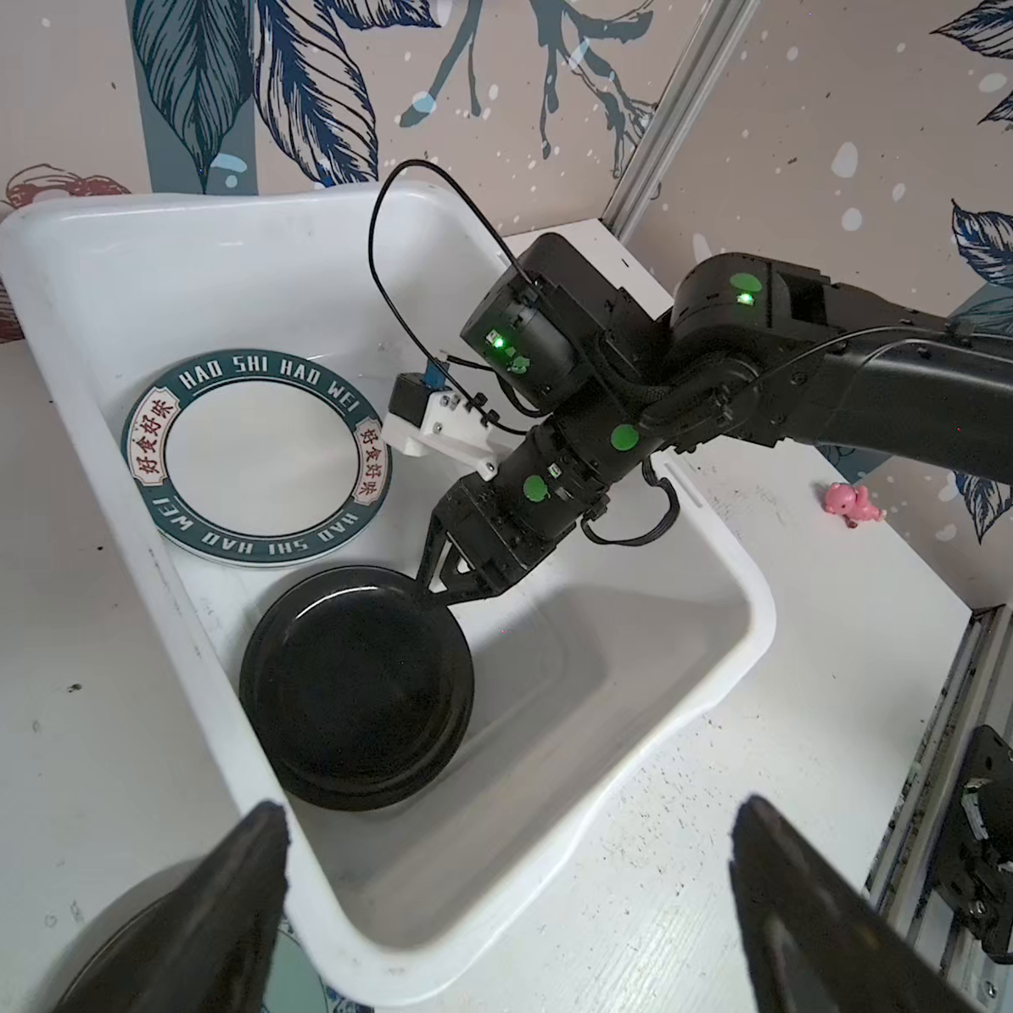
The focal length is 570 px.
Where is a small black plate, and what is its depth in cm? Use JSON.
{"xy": [356, 666], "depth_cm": 38.8}
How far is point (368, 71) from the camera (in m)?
0.493
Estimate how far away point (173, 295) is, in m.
0.398
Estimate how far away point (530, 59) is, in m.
0.595
